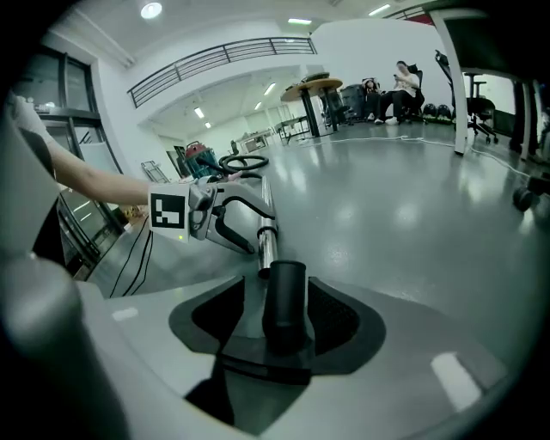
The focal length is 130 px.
Checking pixel (345, 101) against pixel (331, 247), the one with less depth is pixel (331, 247).
Checking pixel (203, 216) against pixel (357, 140), the one with less depth is pixel (203, 216).
Checking pixel (248, 269) against pixel (316, 216), the one with less depth is pixel (248, 269).
The depth of pixel (324, 151) is eighty-two centimetres.
The direct distance between pixel (331, 247) and pixel (345, 101) works out to four hundred twenty-eight centimetres.
Pixel (357, 140) lies at a distance from pixel (203, 216) of about one hundred sixteen centimetres.
